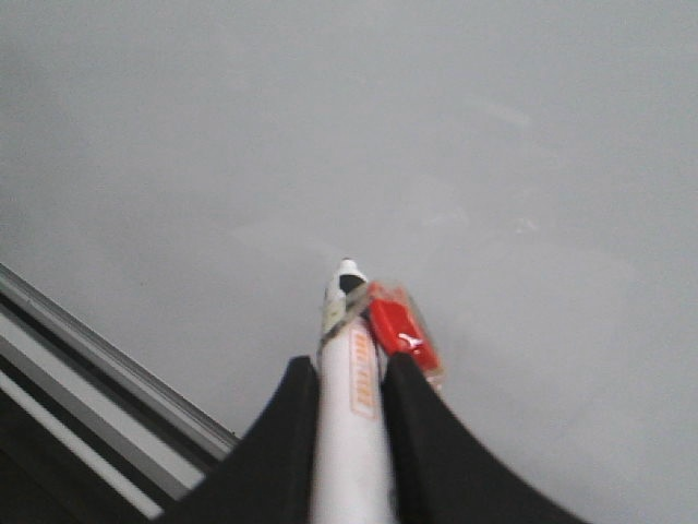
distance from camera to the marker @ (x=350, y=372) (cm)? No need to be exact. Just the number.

11

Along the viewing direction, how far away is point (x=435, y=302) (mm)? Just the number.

222

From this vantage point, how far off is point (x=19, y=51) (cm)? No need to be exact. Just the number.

31

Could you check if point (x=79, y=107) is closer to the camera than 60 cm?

Yes

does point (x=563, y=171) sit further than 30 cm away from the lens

No

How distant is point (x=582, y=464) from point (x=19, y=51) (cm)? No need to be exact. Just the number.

36

